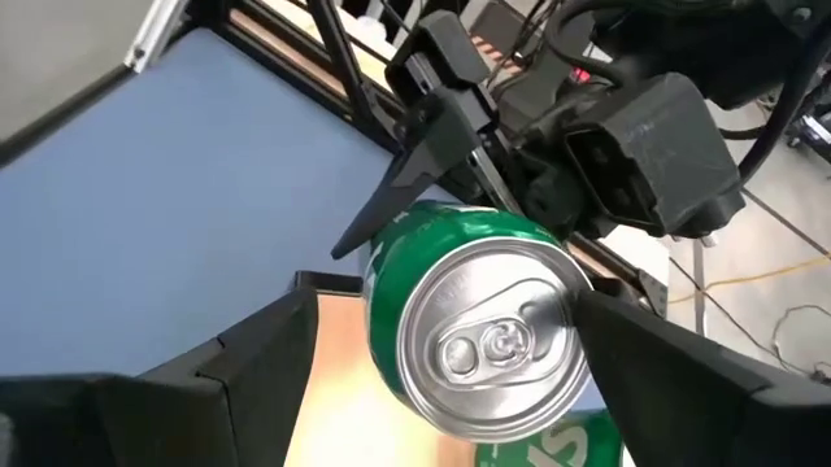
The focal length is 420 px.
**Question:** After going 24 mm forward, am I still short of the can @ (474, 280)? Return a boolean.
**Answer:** false

